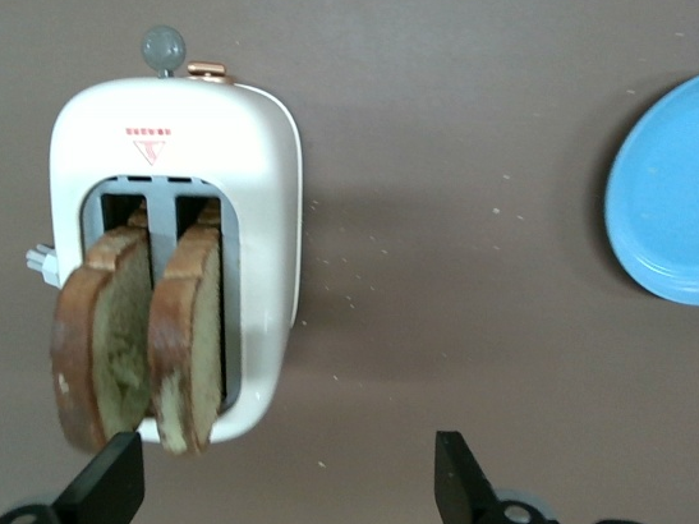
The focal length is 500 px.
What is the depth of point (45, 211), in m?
0.433
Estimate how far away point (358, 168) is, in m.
0.422
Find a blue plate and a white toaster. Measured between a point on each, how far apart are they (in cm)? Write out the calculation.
Blue plate: pixel (675, 191), depth: about 41.7 cm
White toaster: pixel (170, 185), depth: about 27.0 cm
Gap in the image plane: about 38.3 cm
Depth gap = 41.7 - 27.0 = 14.7 cm
Straight-line distance = sqrt(gap in the image plane^2 + depth gap^2) = sqrt(38.3^2 + 14.7^2) = 41.0 cm
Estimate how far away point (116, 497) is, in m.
0.132
